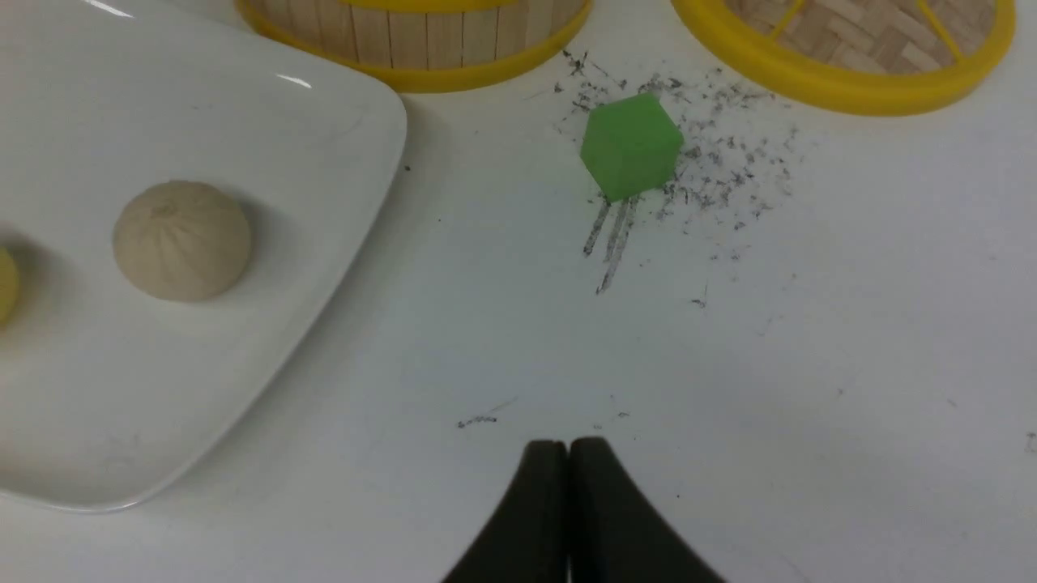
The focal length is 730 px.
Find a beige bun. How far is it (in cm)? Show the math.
Location: (181, 240)
Opposite edges: (183, 180), (183, 302)
Size in the image = 302 - 180 = 122 px
Actual size ≈ 4.9 cm
Depth = focal length · actual size / size in the image = 730 · 4.9 / 122 = 29.3 cm
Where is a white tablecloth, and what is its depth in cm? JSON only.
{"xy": [730, 364], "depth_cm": 32.8}
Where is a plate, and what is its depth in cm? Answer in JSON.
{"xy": [242, 121], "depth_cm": 36.2}
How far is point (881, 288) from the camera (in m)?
0.356
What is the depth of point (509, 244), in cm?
34.9
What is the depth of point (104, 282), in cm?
31.5
